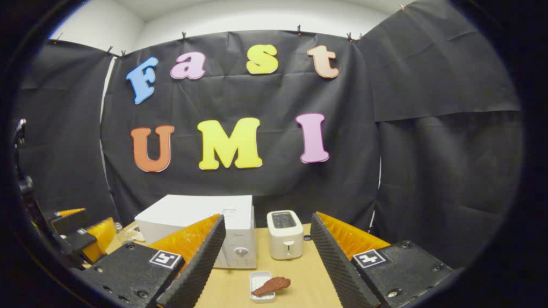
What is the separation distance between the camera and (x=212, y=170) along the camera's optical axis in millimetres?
909

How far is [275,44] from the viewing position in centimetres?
91.4

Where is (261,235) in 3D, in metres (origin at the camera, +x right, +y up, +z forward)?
(-0.055, -0.453, 0.754)

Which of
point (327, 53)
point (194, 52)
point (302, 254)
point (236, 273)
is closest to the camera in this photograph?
point (236, 273)

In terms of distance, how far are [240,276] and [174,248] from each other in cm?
57.0

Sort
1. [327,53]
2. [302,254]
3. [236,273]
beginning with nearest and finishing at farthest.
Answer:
[236,273], [302,254], [327,53]

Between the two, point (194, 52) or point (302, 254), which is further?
point (194, 52)

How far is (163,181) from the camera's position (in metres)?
0.863

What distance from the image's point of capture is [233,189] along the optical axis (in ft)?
3.020

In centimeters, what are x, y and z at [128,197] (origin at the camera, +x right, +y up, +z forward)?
(-97.8, -34.5, 81.5)

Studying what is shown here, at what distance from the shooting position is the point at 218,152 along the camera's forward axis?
92.2 cm

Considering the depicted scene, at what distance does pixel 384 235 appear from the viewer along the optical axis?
78.3 cm

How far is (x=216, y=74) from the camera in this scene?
0.882 metres

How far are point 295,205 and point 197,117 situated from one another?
79.7 centimetres

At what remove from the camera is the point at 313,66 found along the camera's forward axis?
0.947 metres

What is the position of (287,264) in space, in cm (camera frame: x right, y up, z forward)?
(6.0, -47.3, 52.4)

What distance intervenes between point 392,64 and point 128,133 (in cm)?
171.7

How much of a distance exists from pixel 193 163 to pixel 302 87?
798 mm

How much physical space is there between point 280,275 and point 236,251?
196mm

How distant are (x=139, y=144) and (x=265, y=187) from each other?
2.743ft

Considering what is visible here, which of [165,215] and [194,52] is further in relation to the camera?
[194,52]

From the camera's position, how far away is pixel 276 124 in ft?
3.089

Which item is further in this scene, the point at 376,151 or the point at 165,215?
the point at 376,151
